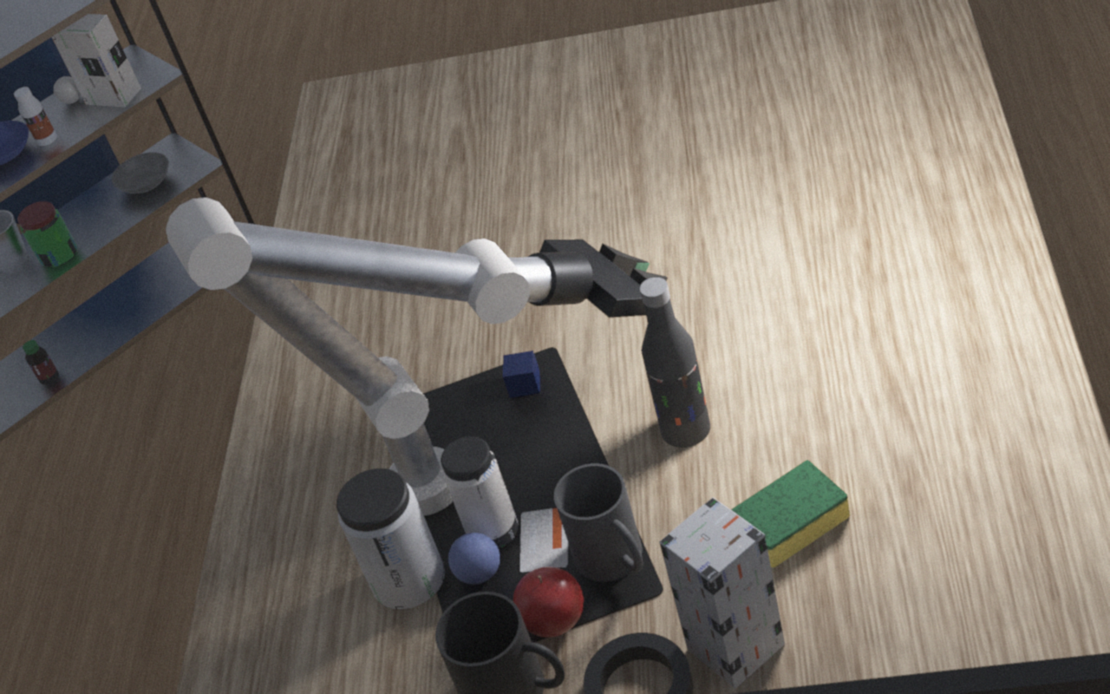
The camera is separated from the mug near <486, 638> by 5.6 ft.
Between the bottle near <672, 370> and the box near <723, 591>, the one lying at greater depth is the bottle.
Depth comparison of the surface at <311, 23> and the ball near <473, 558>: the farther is the surface at <311, 23>.
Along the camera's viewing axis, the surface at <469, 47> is 12.9 ft out.
